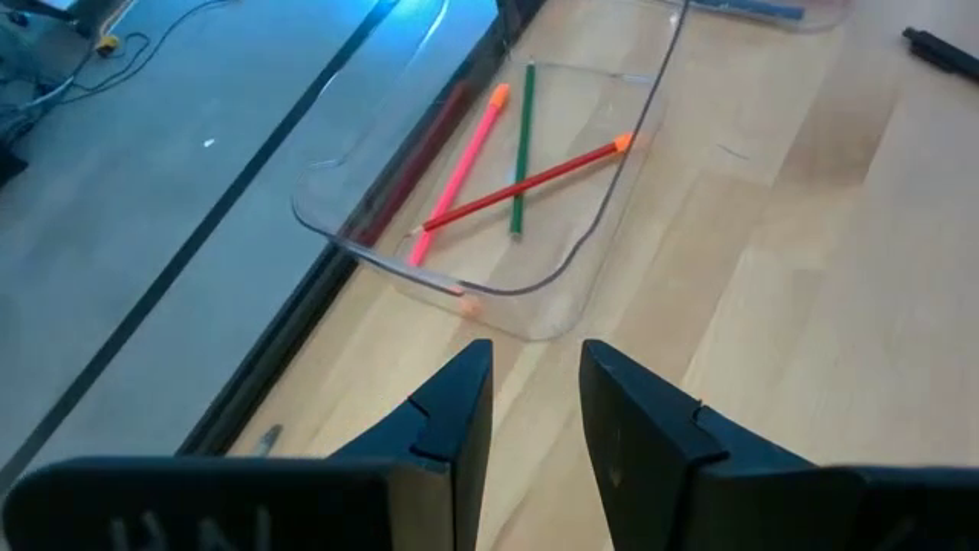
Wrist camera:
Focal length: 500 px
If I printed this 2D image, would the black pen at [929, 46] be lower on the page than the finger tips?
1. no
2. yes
1
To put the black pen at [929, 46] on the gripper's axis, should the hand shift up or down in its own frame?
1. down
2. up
2
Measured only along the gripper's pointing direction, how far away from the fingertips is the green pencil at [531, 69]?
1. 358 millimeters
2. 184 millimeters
1
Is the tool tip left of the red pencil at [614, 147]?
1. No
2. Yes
2
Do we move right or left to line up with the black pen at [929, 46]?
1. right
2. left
1
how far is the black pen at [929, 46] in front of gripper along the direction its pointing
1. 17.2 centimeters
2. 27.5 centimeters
2
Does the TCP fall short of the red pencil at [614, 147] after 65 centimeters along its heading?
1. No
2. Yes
1
